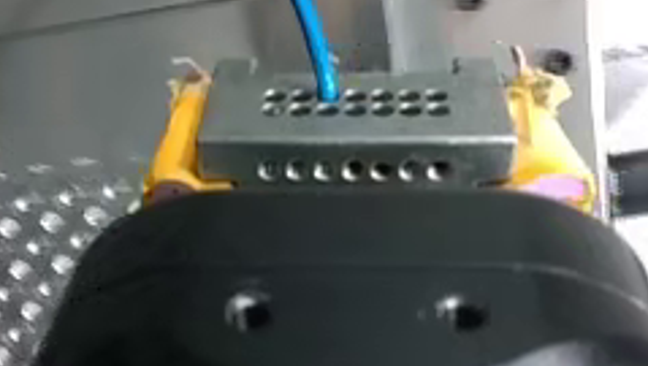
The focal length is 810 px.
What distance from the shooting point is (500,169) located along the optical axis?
0.138 meters

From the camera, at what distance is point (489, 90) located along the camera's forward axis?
146mm

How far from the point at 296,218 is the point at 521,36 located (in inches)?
9.34

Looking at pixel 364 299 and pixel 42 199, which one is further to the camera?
pixel 42 199

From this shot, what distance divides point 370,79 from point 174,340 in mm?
77

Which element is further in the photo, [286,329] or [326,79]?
[326,79]

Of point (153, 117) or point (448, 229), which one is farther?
point (153, 117)

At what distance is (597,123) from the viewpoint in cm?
32.4

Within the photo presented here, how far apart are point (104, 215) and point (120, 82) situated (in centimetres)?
5.9

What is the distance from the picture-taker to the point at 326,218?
0.103 m

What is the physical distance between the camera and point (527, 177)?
13.9 centimetres

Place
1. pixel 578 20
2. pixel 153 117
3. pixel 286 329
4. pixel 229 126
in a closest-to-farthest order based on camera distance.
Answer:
1. pixel 286 329
2. pixel 229 126
3. pixel 578 20
4. pixel 153 117

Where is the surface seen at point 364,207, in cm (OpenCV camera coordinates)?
(0.5, 0.3, 10.5)

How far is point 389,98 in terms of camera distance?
14.7 cm

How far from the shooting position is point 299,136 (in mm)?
137

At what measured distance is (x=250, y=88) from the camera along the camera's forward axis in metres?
0.150

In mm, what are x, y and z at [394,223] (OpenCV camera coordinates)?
(9, 5, 102)

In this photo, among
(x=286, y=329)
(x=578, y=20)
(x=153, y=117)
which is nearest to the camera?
(x=286, y=329)

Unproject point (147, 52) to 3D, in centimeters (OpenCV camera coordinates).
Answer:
(-7.2, -5.3, 33.5)

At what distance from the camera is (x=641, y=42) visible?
34.6 centimetres

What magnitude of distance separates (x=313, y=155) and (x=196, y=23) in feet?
0.678

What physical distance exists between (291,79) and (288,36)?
178 millimetres
